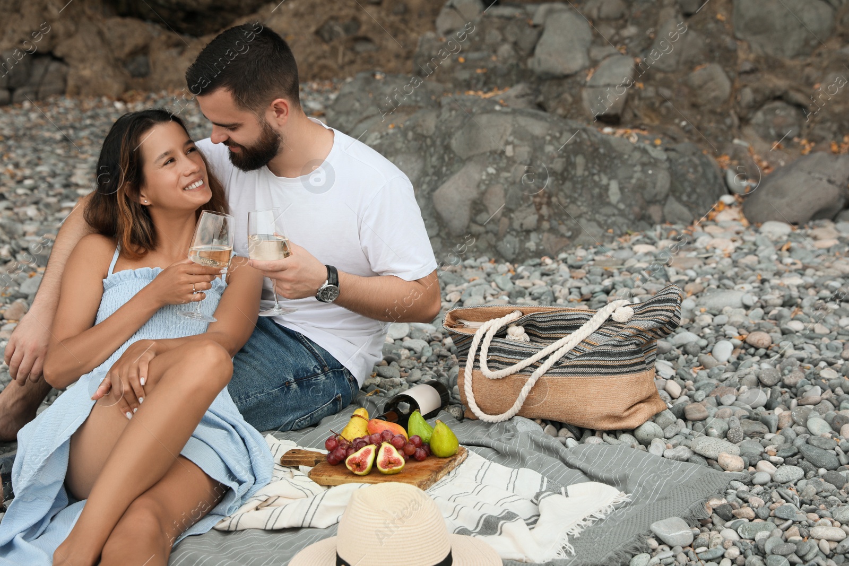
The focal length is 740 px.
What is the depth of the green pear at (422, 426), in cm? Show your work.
Edges: (416, 409), (429, 442)
True size ~ 15.3 cm
Apparent size = sqrt((429 - 416)**2 + (442 - 409)**2) = 35 px
Depth = focal length * true size / apparent size = 740 * 15.3 / 35 = 323.5 cm
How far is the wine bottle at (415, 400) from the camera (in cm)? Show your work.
Edges: (377, 418), (447, 388)
True size ~ 36.4 cm
Apparent size = sqrt((447 - 377)**2 + (418 - 388)**2) = 76 px
Depth = focal length * true size / apparent size = 740 * 36.4 / 76 = 354.4 cm
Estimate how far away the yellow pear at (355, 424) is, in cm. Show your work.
Edges: (359, 407), (358, 437)
True size ~ 12.7 cm
Apparent size = sqrt((359 - 358)**2 + (437 - 407)**2) = 30 px
Depth = focal length * true size / apparent size = 740 * 12.7 / 30 = 313.3 cm
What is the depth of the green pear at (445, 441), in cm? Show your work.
Edges: (439, 419), (439, 457)
True size ~ 15.8 cm
Apparent size = 457 - 419 = 38 px
Depth = focal length * true size / apparent size = 740 * 15.8 / 38 = 307.7 cm
